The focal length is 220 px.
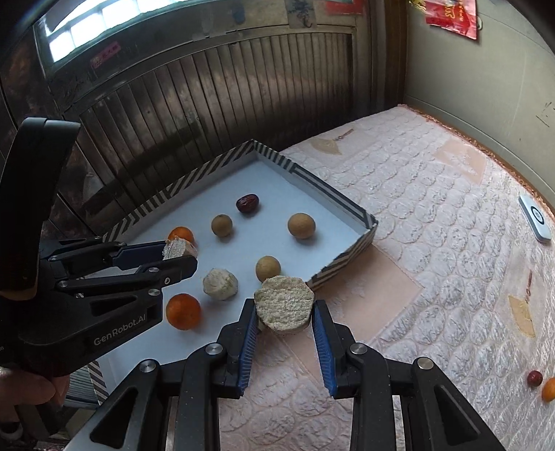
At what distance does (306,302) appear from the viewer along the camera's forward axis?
0.110m

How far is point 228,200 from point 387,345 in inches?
9.85

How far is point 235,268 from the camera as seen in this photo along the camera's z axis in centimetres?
22.4

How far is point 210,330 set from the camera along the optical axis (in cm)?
18.5

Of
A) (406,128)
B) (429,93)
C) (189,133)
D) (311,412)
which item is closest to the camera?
(311,412)

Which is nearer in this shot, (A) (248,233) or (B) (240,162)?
(A) (248,233)

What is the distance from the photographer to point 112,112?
0.239m

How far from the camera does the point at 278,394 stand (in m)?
0.142

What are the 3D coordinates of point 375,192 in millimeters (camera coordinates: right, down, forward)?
(127, -46, 271)

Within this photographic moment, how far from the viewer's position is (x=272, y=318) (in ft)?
0.350

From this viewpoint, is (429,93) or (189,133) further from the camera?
(429,93)

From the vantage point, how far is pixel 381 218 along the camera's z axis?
0.791 ft

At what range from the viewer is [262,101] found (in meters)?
0.404

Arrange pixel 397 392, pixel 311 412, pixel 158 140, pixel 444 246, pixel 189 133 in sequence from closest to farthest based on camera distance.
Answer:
1. pixel 397 392
2. pixel 311 412
3. pixel 444 246
4. pixel 158 140
5. pixel 189 133

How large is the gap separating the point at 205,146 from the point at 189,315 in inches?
12.59

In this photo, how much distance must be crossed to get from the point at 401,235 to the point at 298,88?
0.391 m

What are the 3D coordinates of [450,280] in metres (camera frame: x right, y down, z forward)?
(0.183, 0.052, 0.178)

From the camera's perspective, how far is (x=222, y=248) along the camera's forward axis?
0.242m

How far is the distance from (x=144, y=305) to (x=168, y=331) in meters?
0.124

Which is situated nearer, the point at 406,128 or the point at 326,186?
the point at 326,186

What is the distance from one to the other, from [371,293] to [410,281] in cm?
4.6

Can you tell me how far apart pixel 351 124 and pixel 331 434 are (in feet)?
1.570

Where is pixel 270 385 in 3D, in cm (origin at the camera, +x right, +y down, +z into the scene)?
(-0.6, 13.0, 14.8)
